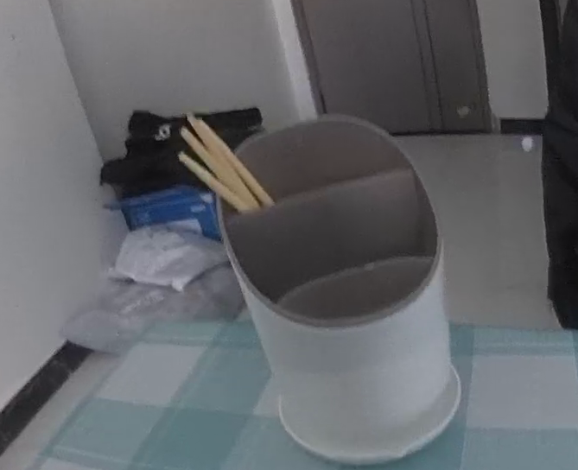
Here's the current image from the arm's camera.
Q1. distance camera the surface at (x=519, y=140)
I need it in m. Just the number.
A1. 2.19

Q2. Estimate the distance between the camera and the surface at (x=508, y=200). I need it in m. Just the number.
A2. 1.60

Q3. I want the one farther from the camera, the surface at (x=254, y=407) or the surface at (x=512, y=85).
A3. surface at (x=512, y=85)

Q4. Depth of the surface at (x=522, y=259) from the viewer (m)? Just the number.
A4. 1.25

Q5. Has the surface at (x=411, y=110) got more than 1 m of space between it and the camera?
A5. Yes

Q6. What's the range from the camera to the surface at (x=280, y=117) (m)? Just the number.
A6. 2.46

